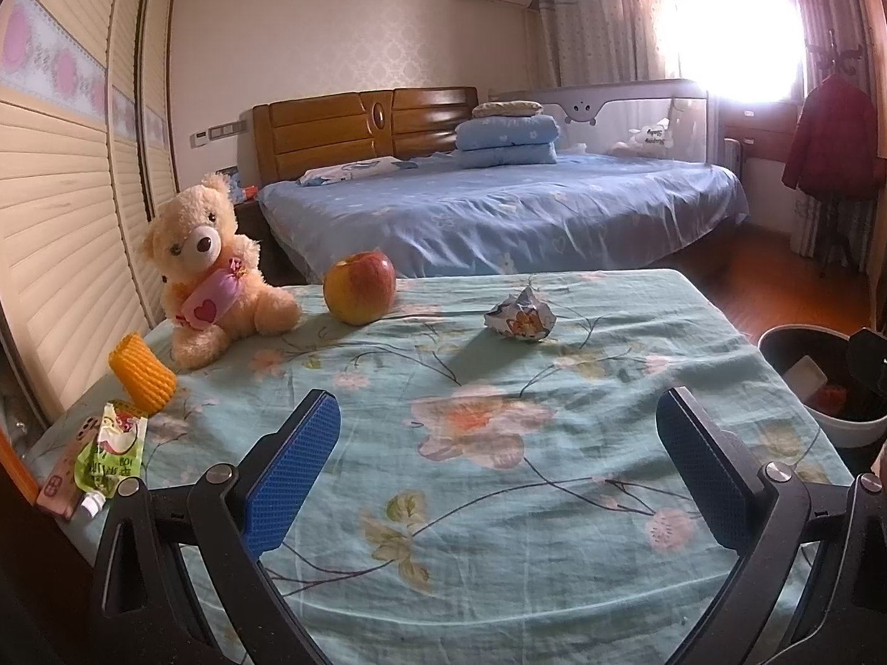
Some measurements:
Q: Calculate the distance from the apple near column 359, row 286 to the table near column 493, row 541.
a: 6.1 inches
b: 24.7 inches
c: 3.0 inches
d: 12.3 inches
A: d
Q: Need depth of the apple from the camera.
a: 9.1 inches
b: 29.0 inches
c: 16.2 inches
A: c
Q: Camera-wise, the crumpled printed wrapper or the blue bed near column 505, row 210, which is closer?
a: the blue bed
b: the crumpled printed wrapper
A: b
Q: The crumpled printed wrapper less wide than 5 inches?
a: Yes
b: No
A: a
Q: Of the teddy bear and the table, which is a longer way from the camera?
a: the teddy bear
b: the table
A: a
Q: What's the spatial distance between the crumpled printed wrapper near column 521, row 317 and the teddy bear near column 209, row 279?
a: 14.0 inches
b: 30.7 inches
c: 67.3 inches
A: a
